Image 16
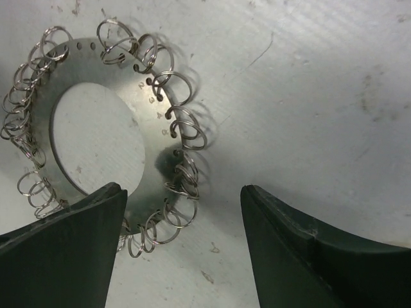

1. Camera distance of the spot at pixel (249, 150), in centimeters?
approximately 15.5 centimetres
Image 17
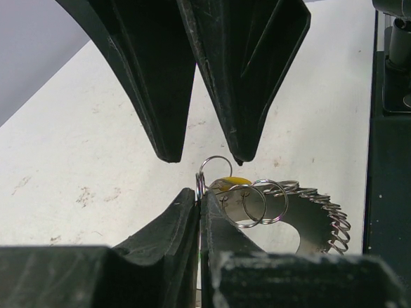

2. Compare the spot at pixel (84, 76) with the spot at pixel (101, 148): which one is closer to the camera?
the spot at pixel (101, 148)
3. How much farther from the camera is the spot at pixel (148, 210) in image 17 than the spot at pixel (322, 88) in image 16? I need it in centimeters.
24.0 centimetres
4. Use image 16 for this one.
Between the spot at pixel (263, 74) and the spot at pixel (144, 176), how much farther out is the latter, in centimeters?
approximately 4.2 centimetres
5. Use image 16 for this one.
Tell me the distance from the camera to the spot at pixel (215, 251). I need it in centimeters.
approximately 18.1 centimetres
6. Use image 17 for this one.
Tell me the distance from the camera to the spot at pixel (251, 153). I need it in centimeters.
approximately 14.1 centimetres
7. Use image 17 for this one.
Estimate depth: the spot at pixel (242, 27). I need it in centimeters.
approximately 13.1 centimetres
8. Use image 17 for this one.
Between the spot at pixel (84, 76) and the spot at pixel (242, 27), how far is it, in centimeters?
approximately 65.6 centimetres
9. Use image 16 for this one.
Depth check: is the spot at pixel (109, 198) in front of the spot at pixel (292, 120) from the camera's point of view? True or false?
true
